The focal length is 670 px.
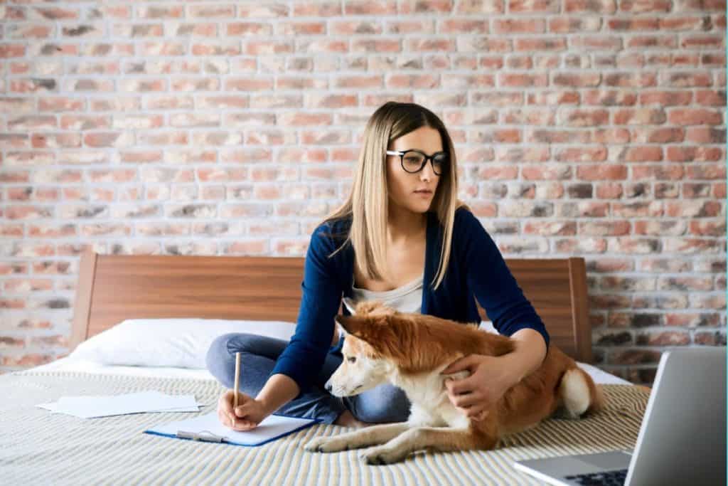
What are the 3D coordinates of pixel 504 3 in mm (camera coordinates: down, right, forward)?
(-1169, 687, 3275)

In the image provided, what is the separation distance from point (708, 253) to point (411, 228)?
202 centimetres

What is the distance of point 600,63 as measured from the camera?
3.27m

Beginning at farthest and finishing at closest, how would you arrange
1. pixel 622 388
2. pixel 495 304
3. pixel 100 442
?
pixel 622 388 > pixel 495 304 > pixel 100 442

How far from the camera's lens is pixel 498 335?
1599 millimetres

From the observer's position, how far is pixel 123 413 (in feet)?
5.92

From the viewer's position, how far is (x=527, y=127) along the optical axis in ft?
10.8

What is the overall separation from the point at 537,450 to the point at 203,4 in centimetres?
273

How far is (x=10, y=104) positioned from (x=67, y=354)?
128 cm

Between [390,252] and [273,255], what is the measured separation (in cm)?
148

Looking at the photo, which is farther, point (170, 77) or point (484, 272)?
point (170, 77)

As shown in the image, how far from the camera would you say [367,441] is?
4.84ft

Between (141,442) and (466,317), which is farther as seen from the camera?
(466,317)

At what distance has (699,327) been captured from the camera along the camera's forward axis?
3.23 metres

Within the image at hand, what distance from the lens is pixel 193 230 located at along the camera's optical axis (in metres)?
3.32

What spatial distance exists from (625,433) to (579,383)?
0.19 meters

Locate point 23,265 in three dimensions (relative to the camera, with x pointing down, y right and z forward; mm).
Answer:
(113, -1686, 3311)

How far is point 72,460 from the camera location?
1.33 metres

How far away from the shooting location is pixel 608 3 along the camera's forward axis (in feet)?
10.7

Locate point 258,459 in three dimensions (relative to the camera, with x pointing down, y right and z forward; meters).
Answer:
(0.44, -0.21, 1.36)

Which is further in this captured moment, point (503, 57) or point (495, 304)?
point (503, 57)

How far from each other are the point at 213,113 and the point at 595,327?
2141mm

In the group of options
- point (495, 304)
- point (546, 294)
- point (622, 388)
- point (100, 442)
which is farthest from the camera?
point (546, 294)
